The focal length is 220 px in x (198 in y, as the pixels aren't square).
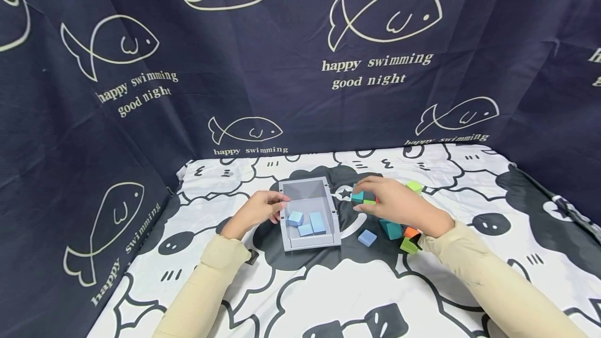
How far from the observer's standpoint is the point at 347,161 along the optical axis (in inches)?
28.26

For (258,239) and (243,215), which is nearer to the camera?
(243,215)

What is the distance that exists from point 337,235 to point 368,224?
0.351 ft

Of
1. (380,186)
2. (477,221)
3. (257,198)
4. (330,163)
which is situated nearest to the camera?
(380,186)

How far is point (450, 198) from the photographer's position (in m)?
0.565

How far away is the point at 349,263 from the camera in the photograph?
0.460 meters

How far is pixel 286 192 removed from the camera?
22.60 inches

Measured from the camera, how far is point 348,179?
2.151 feet

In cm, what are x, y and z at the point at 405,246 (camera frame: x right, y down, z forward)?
(23.4, 18.2, 46.8)

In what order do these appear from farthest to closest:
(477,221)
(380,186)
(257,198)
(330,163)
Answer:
(330,163) → (477,221) → (257,198) → (380,186)

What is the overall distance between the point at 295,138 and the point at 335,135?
126 mm

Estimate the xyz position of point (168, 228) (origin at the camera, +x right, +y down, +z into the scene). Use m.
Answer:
(-0.329, 0.173, 0.573)

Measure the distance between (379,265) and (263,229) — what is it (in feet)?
0.914

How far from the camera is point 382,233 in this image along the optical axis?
1.654ft

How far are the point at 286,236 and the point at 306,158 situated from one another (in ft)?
1.117

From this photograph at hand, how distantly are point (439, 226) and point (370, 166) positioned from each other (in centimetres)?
37.0

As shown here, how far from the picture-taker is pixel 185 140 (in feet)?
2.415

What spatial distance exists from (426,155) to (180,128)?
794 mm

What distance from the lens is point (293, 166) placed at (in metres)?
0.724

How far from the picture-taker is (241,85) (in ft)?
1.887

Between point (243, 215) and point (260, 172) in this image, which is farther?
point (260, 172)

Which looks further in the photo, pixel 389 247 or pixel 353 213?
pixel 353 213

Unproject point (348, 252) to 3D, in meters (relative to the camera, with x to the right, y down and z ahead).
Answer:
(0.116, 0.202, 0.481)
